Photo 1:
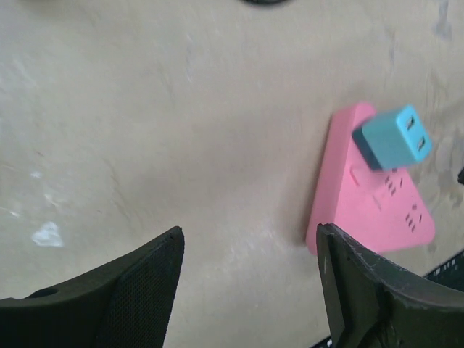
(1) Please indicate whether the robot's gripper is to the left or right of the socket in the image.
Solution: left
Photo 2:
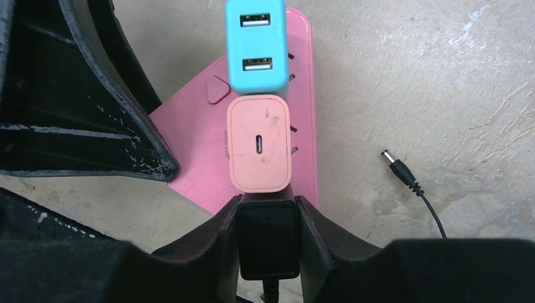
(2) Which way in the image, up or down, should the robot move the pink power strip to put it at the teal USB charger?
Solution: up
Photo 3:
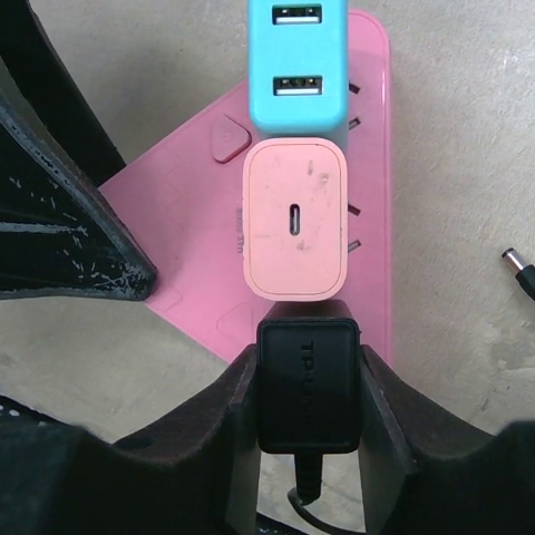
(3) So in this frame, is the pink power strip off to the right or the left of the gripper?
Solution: left
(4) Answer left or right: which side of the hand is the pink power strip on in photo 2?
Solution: left
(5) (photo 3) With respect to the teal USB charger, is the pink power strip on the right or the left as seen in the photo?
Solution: left
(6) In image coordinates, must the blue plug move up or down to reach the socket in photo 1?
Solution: down
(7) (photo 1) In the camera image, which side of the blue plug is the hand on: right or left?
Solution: left
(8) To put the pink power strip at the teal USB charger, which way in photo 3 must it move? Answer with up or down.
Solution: up
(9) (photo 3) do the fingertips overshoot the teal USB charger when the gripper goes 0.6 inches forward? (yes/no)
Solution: No
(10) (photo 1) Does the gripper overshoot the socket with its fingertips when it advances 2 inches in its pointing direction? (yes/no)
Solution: No
